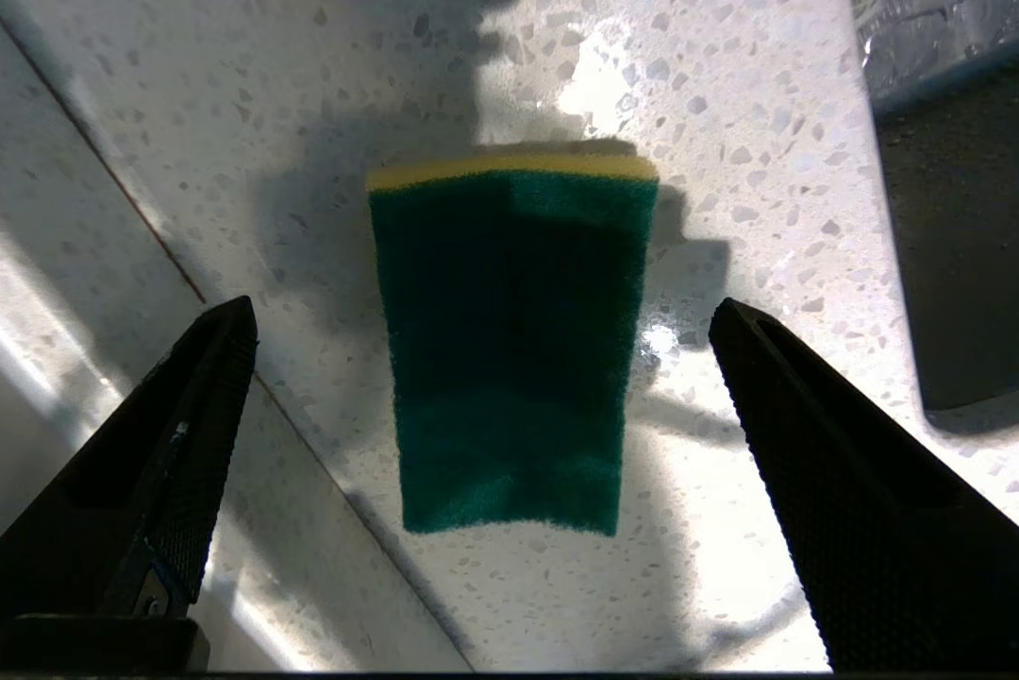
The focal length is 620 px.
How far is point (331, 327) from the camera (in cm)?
15.7
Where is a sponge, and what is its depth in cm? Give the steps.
Location: (511, 232)
Edges: (389, 341), (633, 345)
Apparent span = sqrt((633 - 389)^2 + (345 - 341)^2) = 244 px
Actual span ≈ 5.7 cm
Distance from the camera = focal length * actual span / apparent span = 620 * 5.7 / 244 = 14.5 cm
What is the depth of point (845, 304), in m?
0.15
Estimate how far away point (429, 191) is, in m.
0.13
